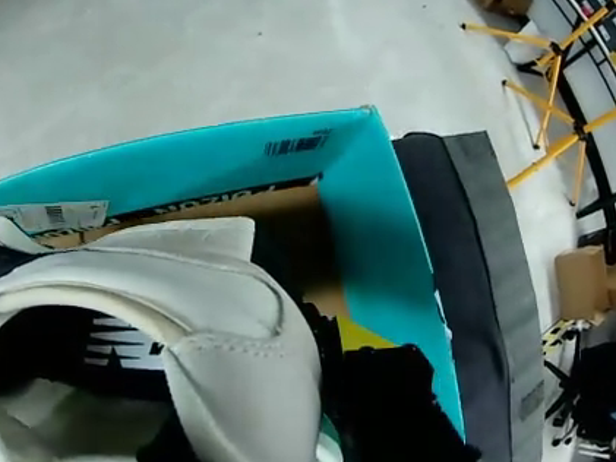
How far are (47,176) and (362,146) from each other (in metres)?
0.20

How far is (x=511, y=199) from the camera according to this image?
388mm

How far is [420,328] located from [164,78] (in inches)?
52.91

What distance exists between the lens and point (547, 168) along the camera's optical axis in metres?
1.49

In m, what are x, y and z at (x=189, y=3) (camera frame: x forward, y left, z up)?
(1.182, 0.625, 1.161)

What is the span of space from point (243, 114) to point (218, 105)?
111 mm

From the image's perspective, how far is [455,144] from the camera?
0.38 m

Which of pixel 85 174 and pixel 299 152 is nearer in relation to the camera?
pixel 85 174

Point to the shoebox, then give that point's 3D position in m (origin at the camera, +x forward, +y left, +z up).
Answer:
[261, 158], at (0.206, 0.032, 0.050)

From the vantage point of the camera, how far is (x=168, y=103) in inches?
42.58

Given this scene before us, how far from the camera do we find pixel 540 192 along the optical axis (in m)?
1.43

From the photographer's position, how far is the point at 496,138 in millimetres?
1419

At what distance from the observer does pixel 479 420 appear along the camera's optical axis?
0.32 meters

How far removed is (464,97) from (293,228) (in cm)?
159.7

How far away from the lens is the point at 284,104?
3.886ft

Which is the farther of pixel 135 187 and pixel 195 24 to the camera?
pixel 195 24

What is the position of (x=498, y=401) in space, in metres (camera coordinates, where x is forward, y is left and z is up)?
(0.326, -0.266, -0.249)
